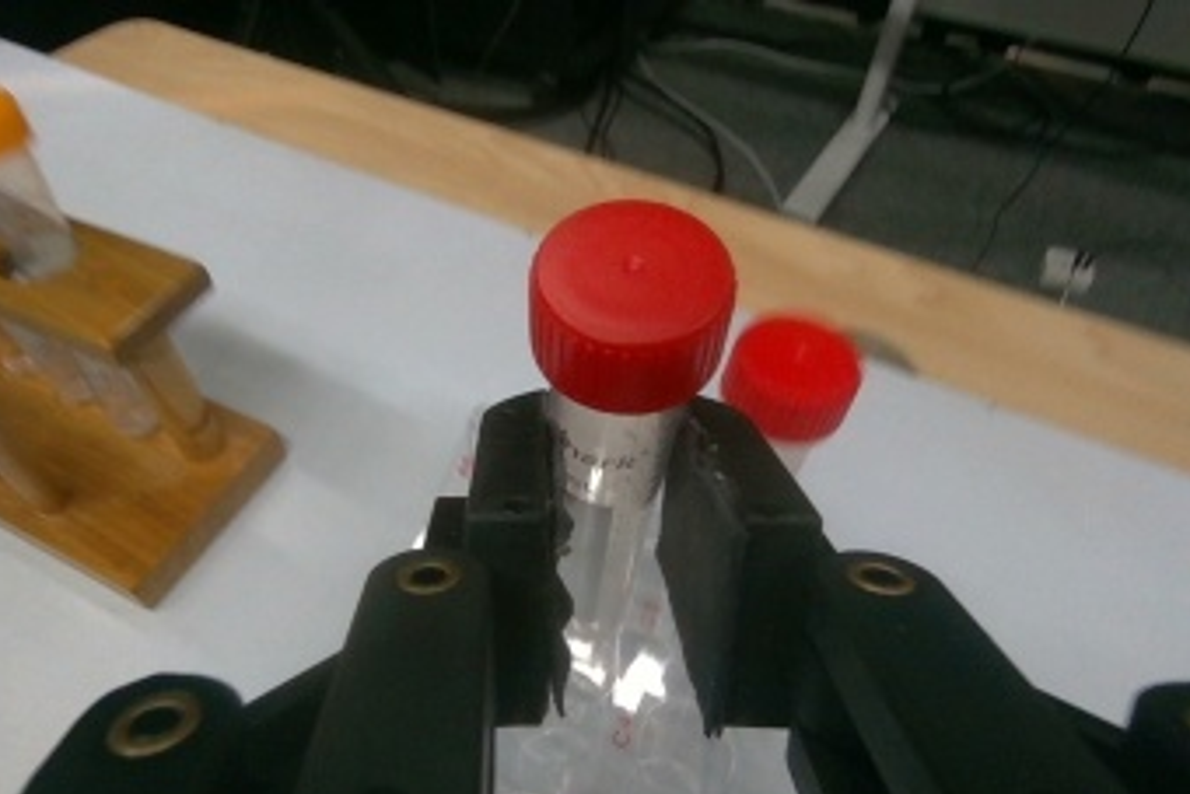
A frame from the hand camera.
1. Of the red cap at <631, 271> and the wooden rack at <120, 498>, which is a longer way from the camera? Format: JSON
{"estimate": "wooden rack"}
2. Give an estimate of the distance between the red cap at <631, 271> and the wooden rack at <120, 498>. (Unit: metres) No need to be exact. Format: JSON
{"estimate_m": 0.23}
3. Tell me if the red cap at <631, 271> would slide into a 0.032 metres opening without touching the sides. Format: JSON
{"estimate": true}
